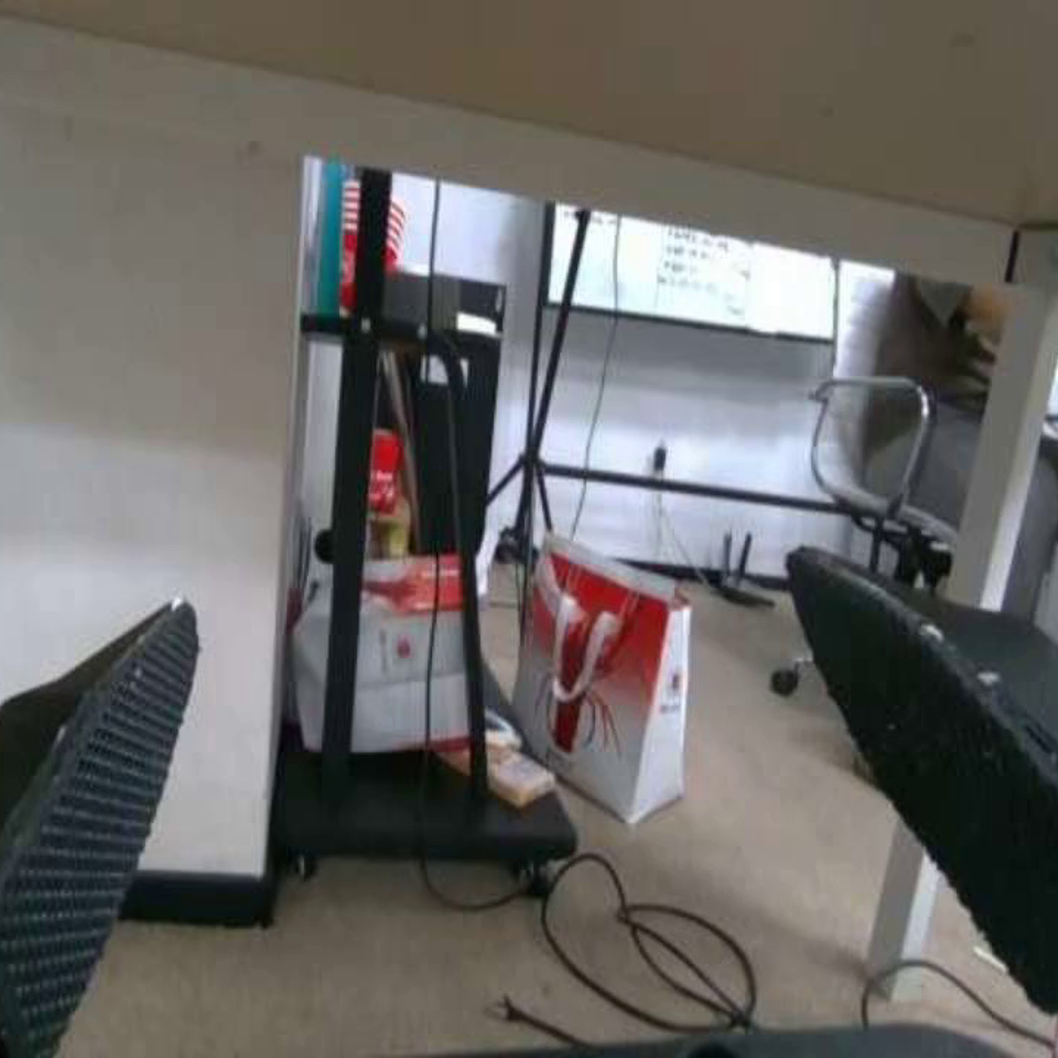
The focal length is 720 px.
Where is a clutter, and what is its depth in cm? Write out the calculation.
Position in the image: (601, 678)
Opposite edges: (517, 675), (687, 683)
Apparent size = sqrt((687 - 517)**2 + (683 - 675)**2) = 170 px
Actual size ~ 30.7 cm
Depth = focal length * actual size / apparent size = 720 * 30.7 / 170 = 130.0 cm
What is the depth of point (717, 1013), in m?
0.828
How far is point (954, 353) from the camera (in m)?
1.552
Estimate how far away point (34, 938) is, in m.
0.077
